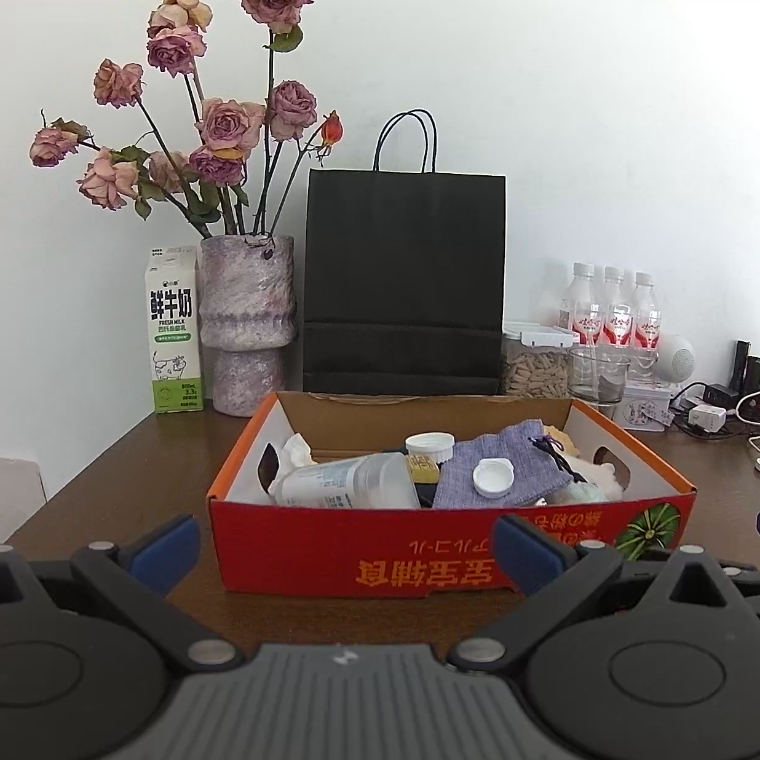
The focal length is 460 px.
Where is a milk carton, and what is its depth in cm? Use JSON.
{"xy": [171, 293], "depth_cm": 58.3}
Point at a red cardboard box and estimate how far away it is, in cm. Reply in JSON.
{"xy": [270, 549], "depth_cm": 26.2}
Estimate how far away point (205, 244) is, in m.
0.551
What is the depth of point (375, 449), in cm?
47.8
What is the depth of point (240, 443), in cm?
33.6
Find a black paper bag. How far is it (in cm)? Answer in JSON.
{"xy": [404, 288], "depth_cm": 56.1}
